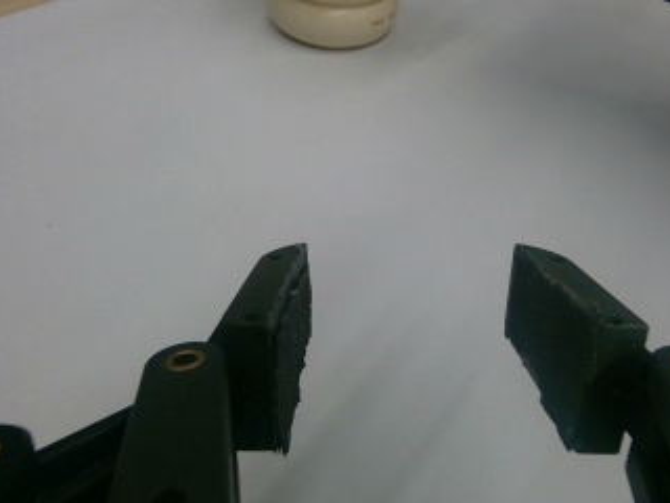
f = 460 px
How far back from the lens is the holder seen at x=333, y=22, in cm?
About 32.2 cm from the camera.
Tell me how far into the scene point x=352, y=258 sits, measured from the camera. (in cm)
It's about 23.1 cm away.
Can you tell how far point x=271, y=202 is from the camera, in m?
Maybe 0.252 m.
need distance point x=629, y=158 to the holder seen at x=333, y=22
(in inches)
roughly 8.8 in
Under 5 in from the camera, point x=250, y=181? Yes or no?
No.
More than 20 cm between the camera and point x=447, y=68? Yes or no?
Yes.
